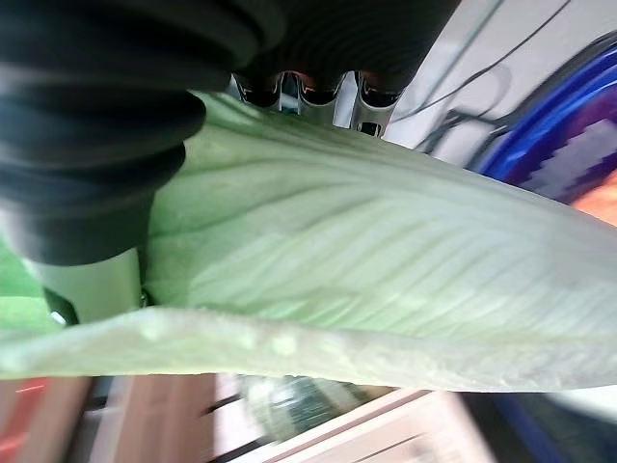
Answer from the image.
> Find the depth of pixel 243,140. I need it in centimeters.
9.5 cm
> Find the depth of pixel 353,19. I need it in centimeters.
6.2 cm
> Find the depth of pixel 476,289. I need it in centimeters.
11.9 cm
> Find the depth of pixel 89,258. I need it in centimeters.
6.5 cm
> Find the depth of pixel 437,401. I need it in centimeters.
28.8 cm
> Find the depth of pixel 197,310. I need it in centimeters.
9.4 cm
